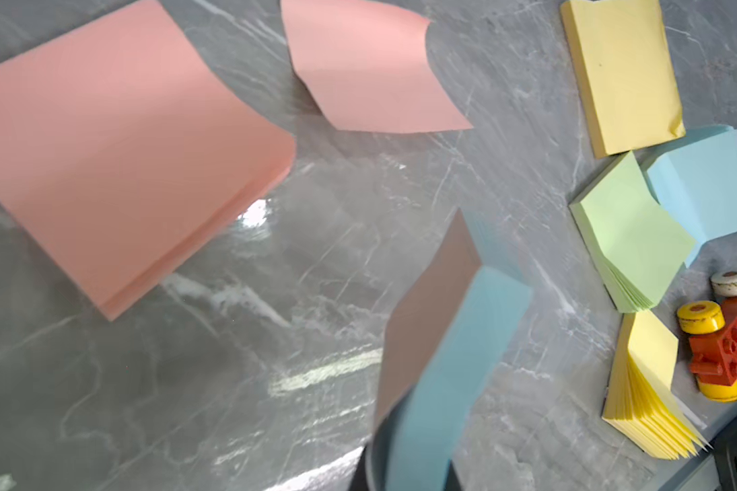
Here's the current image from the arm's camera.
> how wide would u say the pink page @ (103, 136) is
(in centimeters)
7.7 centimeters
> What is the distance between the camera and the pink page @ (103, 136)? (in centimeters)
14.6 centimeters
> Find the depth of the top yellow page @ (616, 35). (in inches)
12.7 inches
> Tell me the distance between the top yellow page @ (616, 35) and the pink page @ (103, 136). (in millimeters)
318 millimeters
